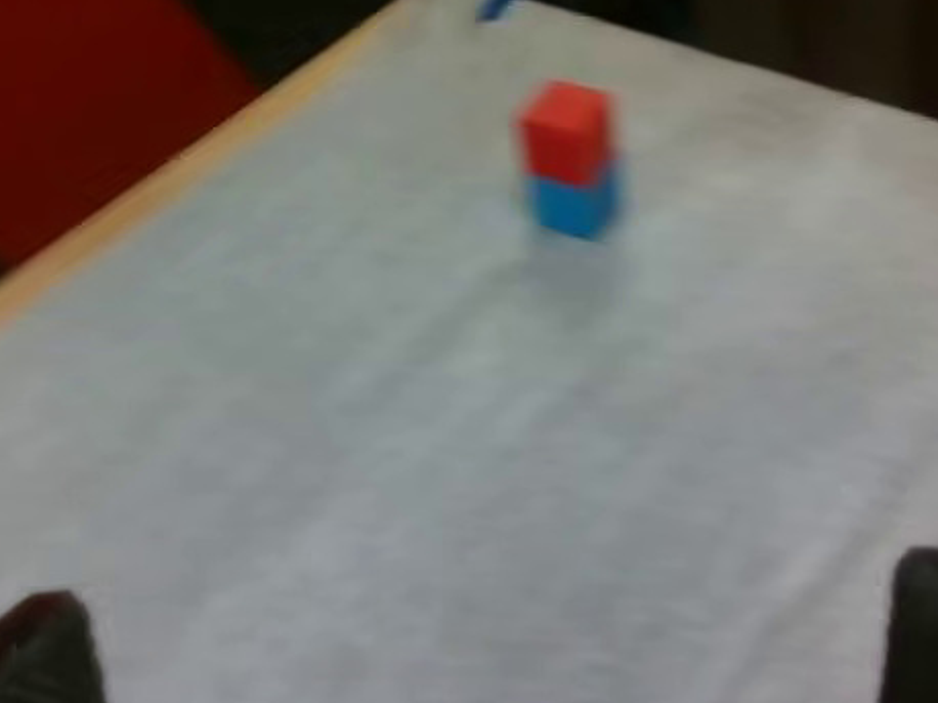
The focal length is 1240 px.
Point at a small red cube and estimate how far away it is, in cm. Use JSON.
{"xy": [566, 140], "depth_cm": 66.6}
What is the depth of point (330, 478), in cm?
61.2
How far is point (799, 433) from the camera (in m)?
0.589
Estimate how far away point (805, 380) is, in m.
0.612
